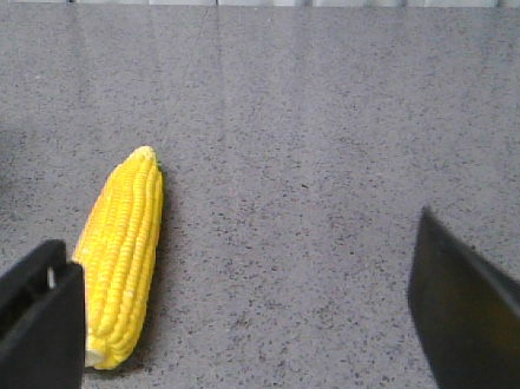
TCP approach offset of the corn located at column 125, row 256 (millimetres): 193
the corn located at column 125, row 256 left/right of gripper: left
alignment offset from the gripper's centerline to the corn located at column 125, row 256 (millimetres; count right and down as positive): -67, 124
